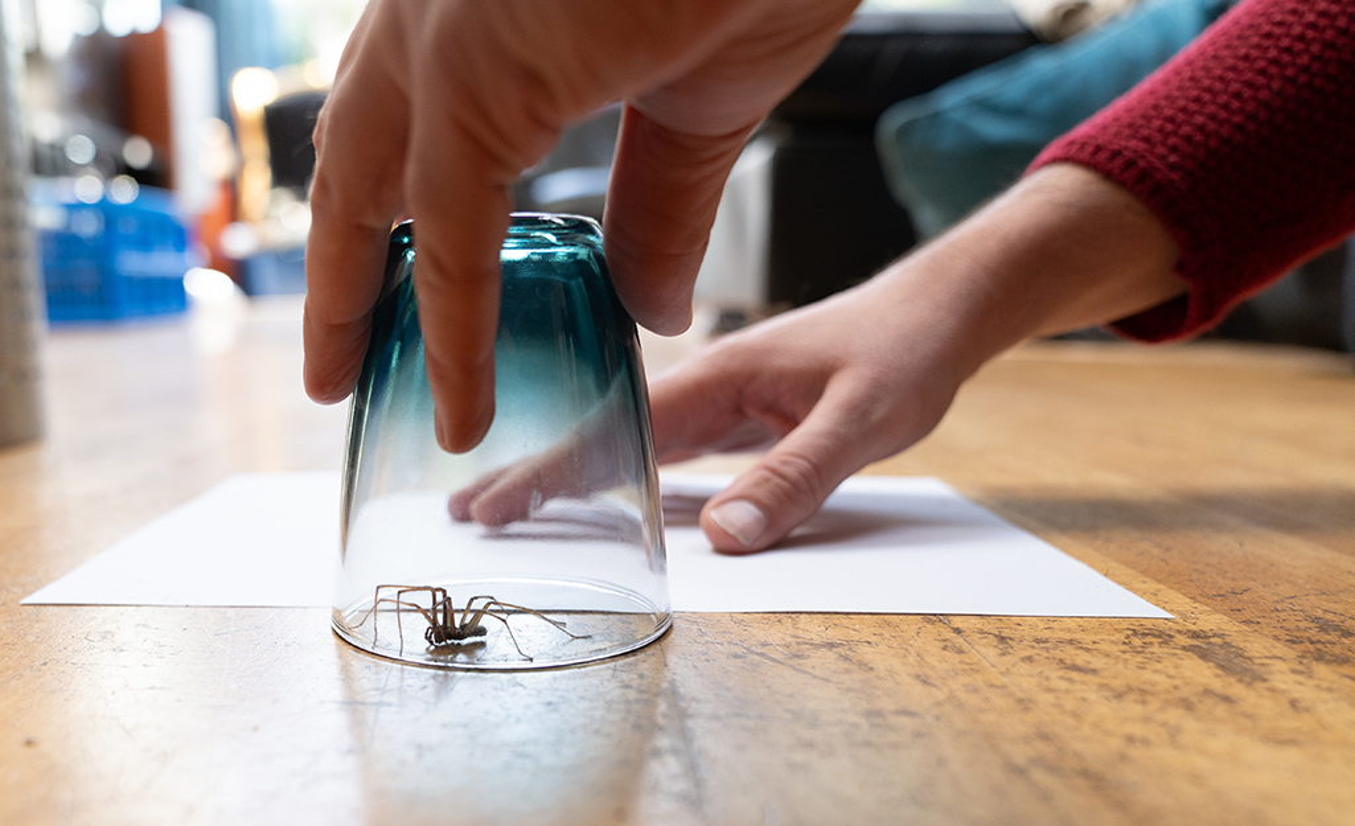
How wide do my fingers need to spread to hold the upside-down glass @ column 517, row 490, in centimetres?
7.1 centimetres
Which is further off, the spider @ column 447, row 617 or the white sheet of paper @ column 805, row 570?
the white sheet of paper
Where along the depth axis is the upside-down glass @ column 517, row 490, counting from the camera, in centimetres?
33.8 centimetres
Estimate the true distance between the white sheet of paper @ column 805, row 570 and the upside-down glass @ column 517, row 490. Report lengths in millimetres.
97 millimetres
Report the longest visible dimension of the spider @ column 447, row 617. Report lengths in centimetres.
4.8 centimetres
